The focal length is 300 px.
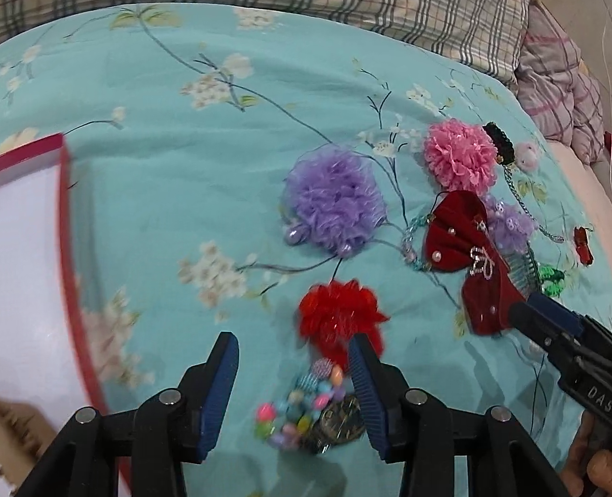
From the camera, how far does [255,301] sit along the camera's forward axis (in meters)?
0.189

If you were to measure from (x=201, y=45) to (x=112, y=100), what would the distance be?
0.109m

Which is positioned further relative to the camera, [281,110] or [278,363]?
[281,110]

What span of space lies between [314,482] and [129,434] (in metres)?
0.132

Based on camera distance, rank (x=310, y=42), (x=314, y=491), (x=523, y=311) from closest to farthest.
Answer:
1. (x=314, y=491)
2. (x=523, y=311)
3. (x=310, y=42)

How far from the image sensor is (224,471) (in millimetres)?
130

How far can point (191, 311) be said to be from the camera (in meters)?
0.168

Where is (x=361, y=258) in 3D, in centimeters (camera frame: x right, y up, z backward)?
(4.2, -0.7, -22.2)

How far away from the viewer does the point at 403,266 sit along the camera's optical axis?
0.734 feet

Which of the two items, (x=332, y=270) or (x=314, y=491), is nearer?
(x=314, y=491)

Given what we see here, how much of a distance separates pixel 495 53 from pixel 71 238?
0.805 metres

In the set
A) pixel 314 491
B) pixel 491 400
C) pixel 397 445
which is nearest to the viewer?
pixel 397 445

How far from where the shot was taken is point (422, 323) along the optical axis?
20.4cm

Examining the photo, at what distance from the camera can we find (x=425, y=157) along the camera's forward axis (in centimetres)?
27.4

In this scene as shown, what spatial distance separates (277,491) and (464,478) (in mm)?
131

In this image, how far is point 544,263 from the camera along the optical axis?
0.267 meters

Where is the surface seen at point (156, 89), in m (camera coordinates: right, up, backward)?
(-0.133, 0.147, -0.218)

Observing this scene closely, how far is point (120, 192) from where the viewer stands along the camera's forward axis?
0.603 feet

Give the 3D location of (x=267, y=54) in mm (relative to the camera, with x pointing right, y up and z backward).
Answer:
(-38, 207, -265)

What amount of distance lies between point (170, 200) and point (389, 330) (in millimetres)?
181

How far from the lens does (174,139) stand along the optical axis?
0.216 meters

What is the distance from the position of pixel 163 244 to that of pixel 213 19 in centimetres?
27.4

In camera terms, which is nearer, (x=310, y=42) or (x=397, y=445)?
(x=397, y=445)
